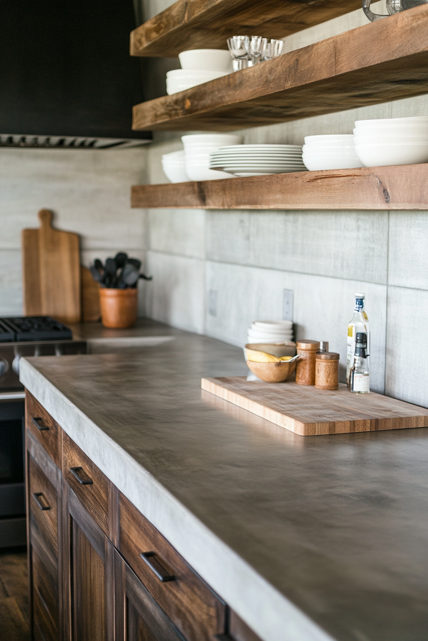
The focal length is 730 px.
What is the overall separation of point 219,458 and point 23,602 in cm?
168

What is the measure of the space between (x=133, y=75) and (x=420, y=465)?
2.38 metres

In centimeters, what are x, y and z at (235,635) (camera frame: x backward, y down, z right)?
(-94, 41, 3)

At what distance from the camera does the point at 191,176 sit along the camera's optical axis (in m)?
2.21

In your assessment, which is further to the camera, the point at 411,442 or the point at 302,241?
the point at 302,241

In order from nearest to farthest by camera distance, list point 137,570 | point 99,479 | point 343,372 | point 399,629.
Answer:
point 399,629 < point 137,570 < point 99,479 < point 343,372

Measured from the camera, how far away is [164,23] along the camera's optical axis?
2158mm

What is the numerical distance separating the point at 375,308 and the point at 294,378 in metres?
0.28

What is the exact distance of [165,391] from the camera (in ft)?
6.23

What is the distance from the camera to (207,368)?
7.31 feet

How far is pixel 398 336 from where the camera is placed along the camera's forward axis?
5.70 ft

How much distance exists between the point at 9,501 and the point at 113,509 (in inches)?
60.4

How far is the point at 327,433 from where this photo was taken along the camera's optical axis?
1468 millimetres

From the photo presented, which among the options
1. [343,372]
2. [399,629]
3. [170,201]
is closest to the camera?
[399,629]

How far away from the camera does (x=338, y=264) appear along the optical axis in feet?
6.56

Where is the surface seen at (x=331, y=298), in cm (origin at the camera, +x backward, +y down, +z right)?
(-205, -6, 33)

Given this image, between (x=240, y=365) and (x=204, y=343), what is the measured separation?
523 millimetres

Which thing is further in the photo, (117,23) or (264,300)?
(117,23)

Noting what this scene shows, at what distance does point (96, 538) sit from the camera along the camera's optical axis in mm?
1568

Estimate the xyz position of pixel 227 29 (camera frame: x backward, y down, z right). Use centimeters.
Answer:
(-211, -85, 4)

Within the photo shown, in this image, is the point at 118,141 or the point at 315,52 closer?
the point at 315,52

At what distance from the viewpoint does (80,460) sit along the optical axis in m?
1.71

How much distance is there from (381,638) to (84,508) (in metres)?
1.06
